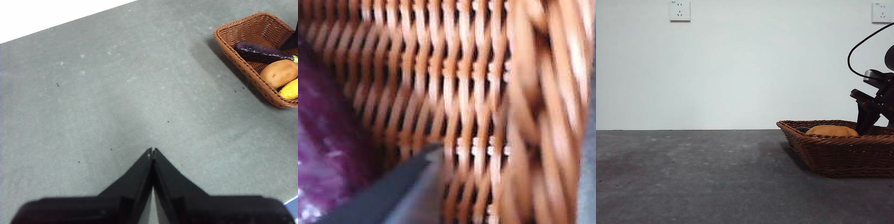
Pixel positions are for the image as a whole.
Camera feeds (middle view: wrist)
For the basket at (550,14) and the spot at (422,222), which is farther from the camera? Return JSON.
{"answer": "spot at (422,222)"}
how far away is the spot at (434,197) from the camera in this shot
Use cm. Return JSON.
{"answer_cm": 11}
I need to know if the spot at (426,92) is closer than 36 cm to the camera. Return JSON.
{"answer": true}
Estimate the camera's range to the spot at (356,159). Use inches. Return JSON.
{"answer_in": 6}
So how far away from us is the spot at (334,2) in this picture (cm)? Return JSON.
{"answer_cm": 18}
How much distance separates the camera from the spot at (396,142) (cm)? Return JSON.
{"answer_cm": 16}
